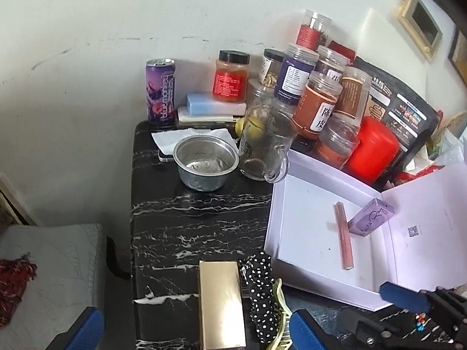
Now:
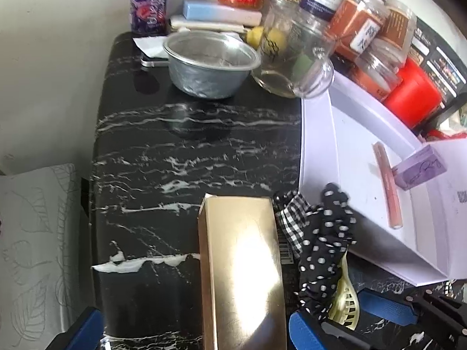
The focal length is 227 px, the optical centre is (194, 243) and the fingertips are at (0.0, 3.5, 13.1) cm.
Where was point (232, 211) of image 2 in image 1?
[214, 270]
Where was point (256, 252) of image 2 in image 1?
[227, 293]
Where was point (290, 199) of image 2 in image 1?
[246, 261]
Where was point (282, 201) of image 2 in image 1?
[243, 262]
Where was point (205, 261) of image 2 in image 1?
[200, 298]
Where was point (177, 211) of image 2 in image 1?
[185, 269]
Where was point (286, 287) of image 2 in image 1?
[246, 311]
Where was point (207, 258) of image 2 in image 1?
[200, 297]
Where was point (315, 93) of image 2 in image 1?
[278, 179]
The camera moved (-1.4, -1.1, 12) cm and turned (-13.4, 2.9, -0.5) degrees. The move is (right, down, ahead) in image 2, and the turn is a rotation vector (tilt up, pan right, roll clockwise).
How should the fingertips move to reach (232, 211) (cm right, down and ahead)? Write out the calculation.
In image 1: (214, 270)
Lens distortion: small
Without the rotation = (214, 270) rotated by (13.4, -2.9, 0.5) degrees = (202, 217)
Shift in x = 202 - 232 = -30 px
Pixels from centre = 202 - 194 = 8 px
Depth = (focal length * move right - pixels from centre * move ahead) / shift = (227 * (-1.4) - 8 * 12) / (-30) = (-317.8 - 96) / (-30) = -413.8 / (-30) = 13.8 cm
Right of the camera = (x - centre x) * depth / focal length = (232 - 194) * 13.8 / 227 = 2.3 cm
Down from the camera = (y - centre y) * depth / focal length = (211 - 243) * 13.8 / 227 = -1.9 cm
Offset = (right, down, depth) - fingertips = (2.3, -1.9, 13.8) - (0.0, 3.5, 13.1) = (2.3, -5.4, 0.7) cm
Between the fingers? no
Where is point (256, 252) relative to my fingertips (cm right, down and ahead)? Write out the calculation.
In image 1: (227, 293)
Lens distortion: small
Without the rotation = (227, 293) rotated by (13.4, -2.9, 0.5) degrees = (214, 239)
Shift in x = 214 - 256 = -42 px
Pixels from centre = 214 - 194 = 20 px
Depth = (focal length * move right - pixels from centre * move ahead) / shift = (227 * (-1.4) - 20 * 12) / (-42) = (-317.8 - 240) / (-42) = -557.8 / (-42) = 13.3 cm
Right of the camera ~ 3.8 cm
Down from the camera ~ 0.6 cm
Offset = (right, down, depth) - fingertips = (3.8, 0.6, 13.3) - (0.0, 3.5, 13.1) = (3.8, -2.9, 0.2) cm
Between the fingers? no
